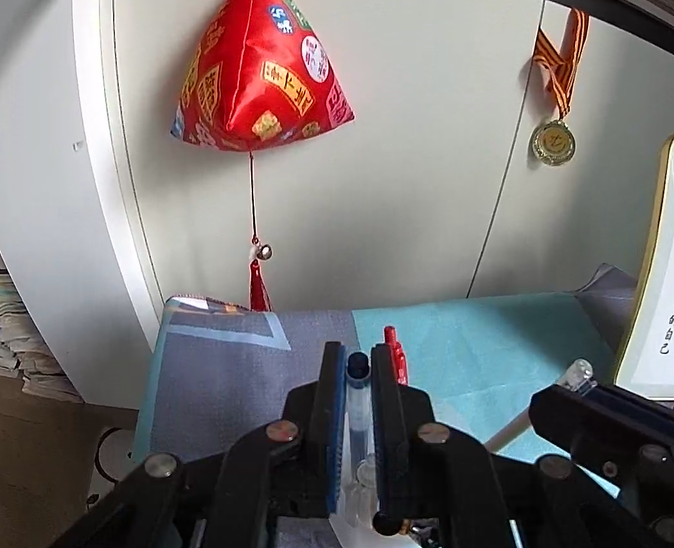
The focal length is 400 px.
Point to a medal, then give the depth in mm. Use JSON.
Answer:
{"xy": [554, 139], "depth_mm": 462}

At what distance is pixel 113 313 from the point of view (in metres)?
0.534

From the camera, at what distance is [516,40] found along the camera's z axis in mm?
386

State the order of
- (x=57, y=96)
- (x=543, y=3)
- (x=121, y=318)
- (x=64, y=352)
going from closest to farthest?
(x=57, y=96) < (x=543, y=3) < (x=121, y=318) < (x=64, y=352)

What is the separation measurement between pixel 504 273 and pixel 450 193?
7.95 inches

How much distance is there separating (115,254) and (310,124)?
311mm

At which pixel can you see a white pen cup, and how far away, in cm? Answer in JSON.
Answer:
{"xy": [371, 543], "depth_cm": 16.6}

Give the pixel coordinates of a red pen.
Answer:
[395, 351]

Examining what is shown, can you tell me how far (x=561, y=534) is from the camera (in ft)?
0.152

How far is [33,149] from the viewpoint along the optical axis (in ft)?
1.167

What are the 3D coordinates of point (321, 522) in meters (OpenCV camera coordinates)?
(-0.012, 0.153, 0.209)

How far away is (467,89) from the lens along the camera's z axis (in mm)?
428

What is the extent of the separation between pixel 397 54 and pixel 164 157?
0.313 meters

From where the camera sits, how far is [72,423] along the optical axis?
0.729 metres

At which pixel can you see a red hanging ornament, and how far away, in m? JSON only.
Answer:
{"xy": [262, 74], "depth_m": 0.280}

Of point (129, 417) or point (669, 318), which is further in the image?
point (129, 417)

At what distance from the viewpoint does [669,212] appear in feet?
0.758

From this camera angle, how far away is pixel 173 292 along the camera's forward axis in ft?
1.968

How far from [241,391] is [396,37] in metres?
0.393

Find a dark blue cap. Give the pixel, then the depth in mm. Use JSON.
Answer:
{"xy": [358, 364], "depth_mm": 116}

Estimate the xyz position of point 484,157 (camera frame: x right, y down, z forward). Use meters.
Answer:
(0.198, -0.157, 0.490)

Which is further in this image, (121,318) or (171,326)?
(121,318)
